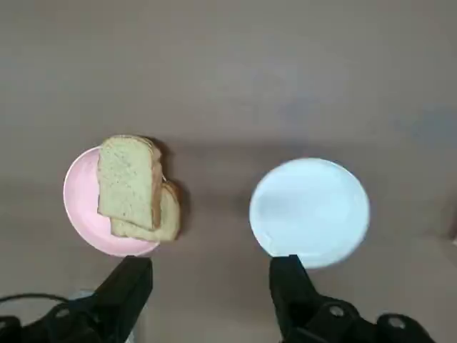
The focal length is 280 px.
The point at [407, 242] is 0.0 inches above the tabletop.
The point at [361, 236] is 0.7 inches above the tabletop.
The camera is 17.6 inches above the tabletop.
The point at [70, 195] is 1.0 inches above the tabletop.
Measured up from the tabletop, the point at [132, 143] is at 2.2 inches.
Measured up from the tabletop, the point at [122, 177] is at 1.9 inches.
